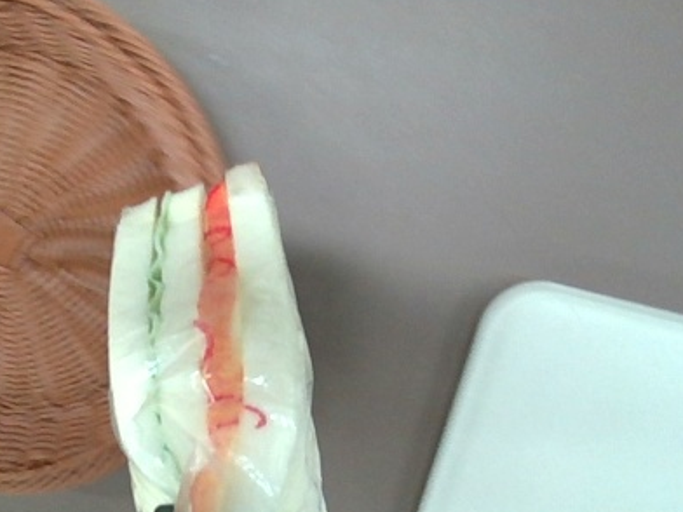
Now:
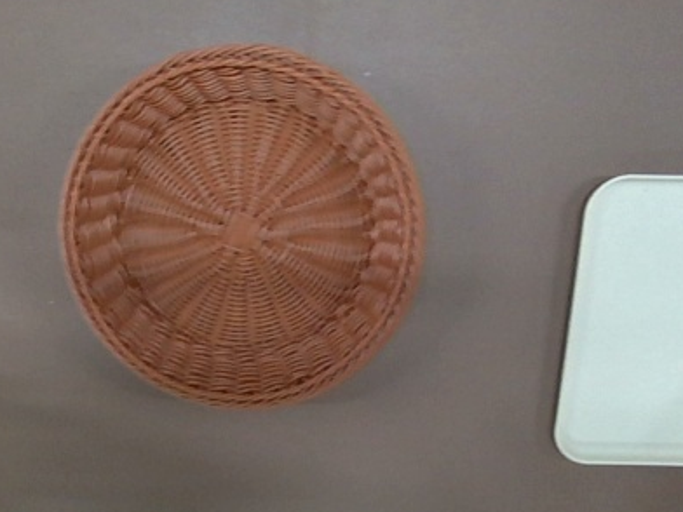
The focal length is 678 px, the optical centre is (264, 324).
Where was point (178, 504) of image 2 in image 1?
out of view
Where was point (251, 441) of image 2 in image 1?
out of view
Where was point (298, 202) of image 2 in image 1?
[86, 217]
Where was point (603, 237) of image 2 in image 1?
[503, 361]
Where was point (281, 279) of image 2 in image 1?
[48, 317]
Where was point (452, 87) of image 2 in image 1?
[331, 104]
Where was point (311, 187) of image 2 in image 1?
[106, 199]
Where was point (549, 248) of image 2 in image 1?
[427, 358]
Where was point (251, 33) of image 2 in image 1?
out of view
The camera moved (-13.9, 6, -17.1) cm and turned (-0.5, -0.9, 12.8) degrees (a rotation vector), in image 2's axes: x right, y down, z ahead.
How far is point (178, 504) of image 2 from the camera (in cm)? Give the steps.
Same point in image 1: out of view, so can't triangulate
Estimated depth ≈ 67.1 cm
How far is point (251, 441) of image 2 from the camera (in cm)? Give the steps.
Same point in image 1: out of view, so can't triangulate
Estimated depth ≈ 64.8 cm
